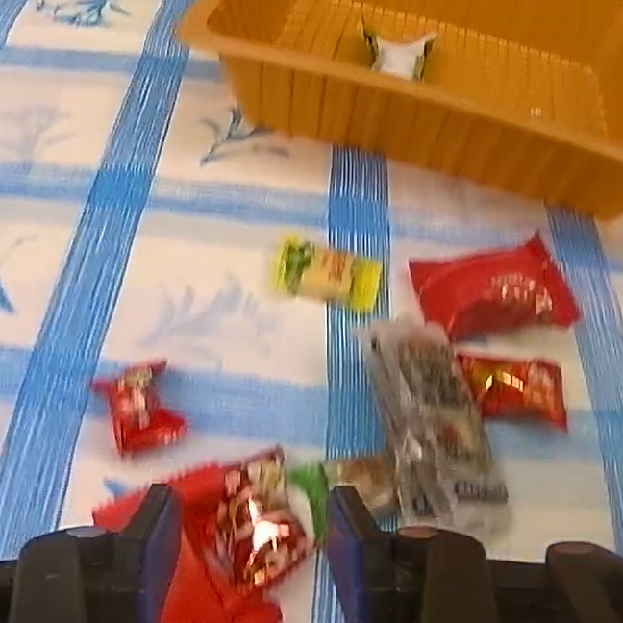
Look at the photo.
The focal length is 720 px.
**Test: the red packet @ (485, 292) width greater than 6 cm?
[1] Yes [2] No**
[2] No

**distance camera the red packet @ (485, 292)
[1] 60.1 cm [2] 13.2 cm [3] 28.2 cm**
[3] 28.2 cm

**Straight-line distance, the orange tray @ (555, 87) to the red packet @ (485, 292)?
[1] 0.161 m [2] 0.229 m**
[2] 0.229 m

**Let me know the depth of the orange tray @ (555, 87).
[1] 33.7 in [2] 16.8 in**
[2] 16.8 in

